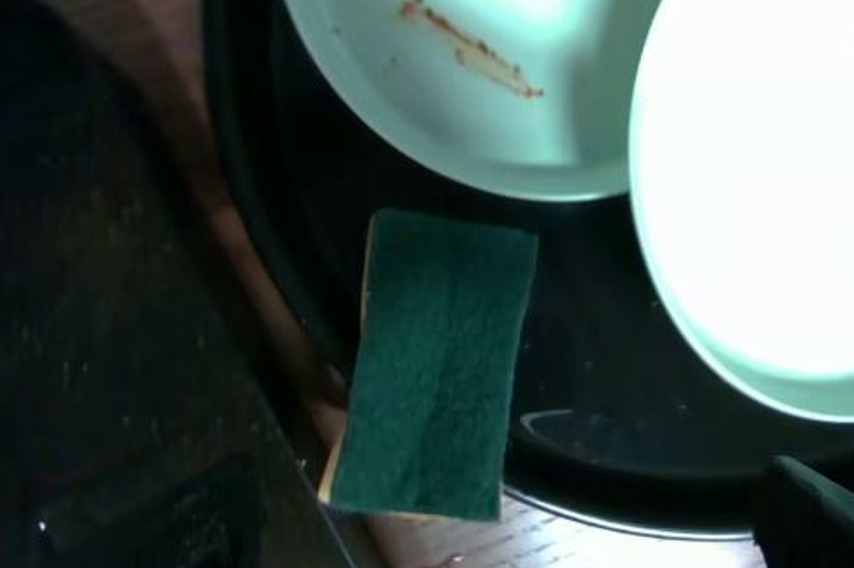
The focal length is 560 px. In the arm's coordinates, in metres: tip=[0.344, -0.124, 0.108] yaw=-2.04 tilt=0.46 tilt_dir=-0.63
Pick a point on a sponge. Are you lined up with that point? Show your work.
Sponge: at (420, 452)
Going straight down, the gripper lands at: (487, 400)
Error right in the picture ≈ -0.019 m
Error up in the picture ≈ -0.014 m
Picture right, in the arm's axes = (cos(yaw), sin(yaw)) = (cos(-2.04), sin(-2.04)) = (-0.452, -0.892)
Picture up, in the arm's axes = (-sin(yaw), cos(yaw)) = (0.892, -0.452)
Move = error right × picture right + error up × picture up = -0.019 × (-0.452, -0.892) + (-0.014) × (0.892, -0.452) = (-0.004, 0.023) m
New position = tip + move = (0.344, -0.124) + (-0.004, 0.023) = (0.340, -0.101) m
Distance to move = √((-0.004)² + 0.023²) = 0.023 m
Lined up (within 0.02 m)? 0.023 ≥ 0.02, so no
